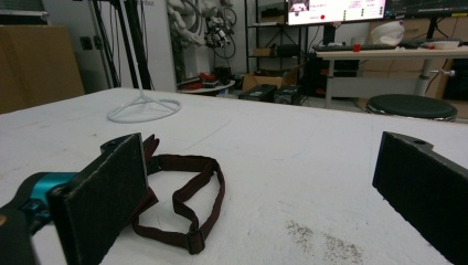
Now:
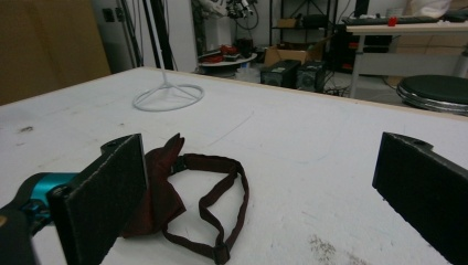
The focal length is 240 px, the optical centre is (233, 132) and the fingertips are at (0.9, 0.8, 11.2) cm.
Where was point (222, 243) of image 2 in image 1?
[196, 229]
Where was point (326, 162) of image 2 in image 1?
[301, 158]
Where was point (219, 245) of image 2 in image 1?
[192, 231]
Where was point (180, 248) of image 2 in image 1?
[151, 242]
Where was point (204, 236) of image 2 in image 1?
[177, 228]
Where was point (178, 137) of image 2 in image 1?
[152, 138]
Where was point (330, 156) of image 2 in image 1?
[305, 153]
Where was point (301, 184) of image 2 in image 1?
[278, 178]
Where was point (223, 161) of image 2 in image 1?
[199, 160]
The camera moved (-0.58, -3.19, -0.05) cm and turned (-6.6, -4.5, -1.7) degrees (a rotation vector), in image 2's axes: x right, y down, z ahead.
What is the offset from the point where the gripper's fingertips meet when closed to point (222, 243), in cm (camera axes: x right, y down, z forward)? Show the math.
Same point in image 1: (196, 229)
Lens distortion: small
Corrected for the turn = (196, 229) rotated by (6.6, 4.5, 1.7) degrees = (214, 197)
Disparity in y = 197 - 243 = -46 px
Pixels from centre = 197 - 132 = 65 px
Depth = (focal length × move down - pixels from centre × move ahead) / disparity = (240 × (-3.19) - 65 × (-0.05)) / (-46) = (-765.6 - (-3.25)) / (-46) = -762.35 / (-46) = 16.6 cm
Right of the camera = (x - centre x) × depth / focal length = (222 - 233) × 16.6 / 240 = -0.8 cm
Down from the camera = (y - centre y) × depth / focal length = (243 - 132) × 16.6 / 240 = 7.7 cm
Offset = (right, down, depth) - fingertips = (-0.8, 7.7, 16.6) - (0.9, 0.8, 11.2) = (-1.7, 6.9, 5.4) cm
Between the fingers? no
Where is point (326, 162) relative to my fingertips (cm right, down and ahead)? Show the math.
Same point in image 1: (301, 158)
Lens distortion: small
Corrected for the turn = (301, 158) rotated by (6.6, 4.5, 1.7) degrees = (321, 133)
Disparity in y = 133 - 162 = -29 px
Pixels from centre = 133 - 132 = 1 px
Depth = (focal length × move down - pixels from centre × move ahead) / disparity = (240 × (-3.19) - 1 × (-0.05)) / (-29) = (-765.6 - (-0.05)) / (-29) = -765.55 / (-29) = 26.4 cm
Right of the camera = (x - centre x) × depth / focal length = (326 - 233) × 26.4 / 240 = 10.2 cm
Down from the camera = (y - centre y) × depth / focal length = (162 - 132) × 26.4 / 240 = 3.3 cm
Offset = (right, down, depth) - fingertips = (10.2, 3.3, 26.4) - (0.9, 0.8, 11.2) = (9.3, 2.5, 15.2) cm
Between the fingers? no
